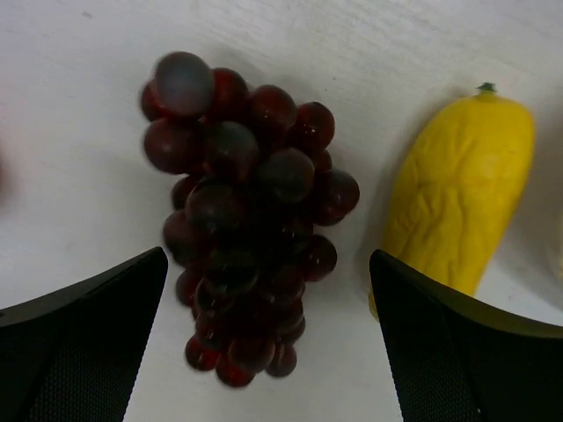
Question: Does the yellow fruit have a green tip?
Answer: Yes, there is a small green tip at its top end.

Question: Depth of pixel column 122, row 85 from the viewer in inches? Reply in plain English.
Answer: Looks like 6.1 inches.

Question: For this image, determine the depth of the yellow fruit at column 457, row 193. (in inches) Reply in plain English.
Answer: The yellow fruit at column 457, row 193 sits about 5.1 inches away.

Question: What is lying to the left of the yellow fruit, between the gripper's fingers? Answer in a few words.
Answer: a bunch of dark red grapes

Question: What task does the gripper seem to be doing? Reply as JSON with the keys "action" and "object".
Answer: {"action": "reaching to pick up", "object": "bunch of dark red grapes"}

